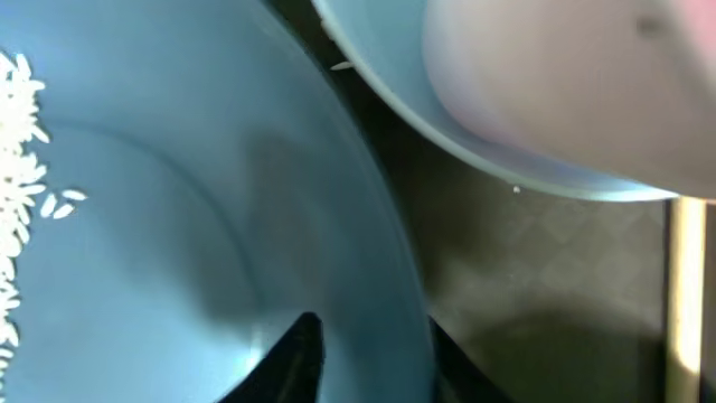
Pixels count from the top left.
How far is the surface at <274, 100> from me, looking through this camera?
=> Roughly 10.2 centimetres.
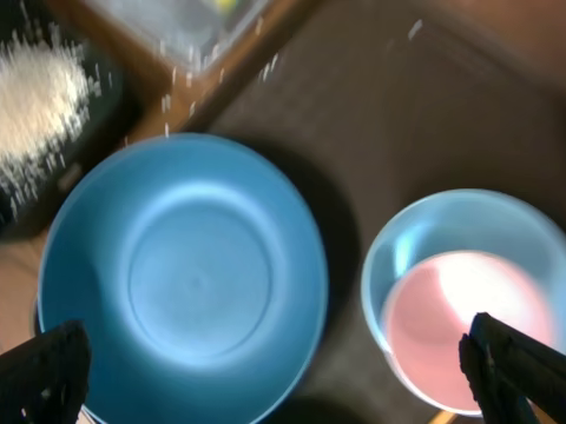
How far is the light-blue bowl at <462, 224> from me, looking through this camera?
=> Roughly 24.5 centimetres.
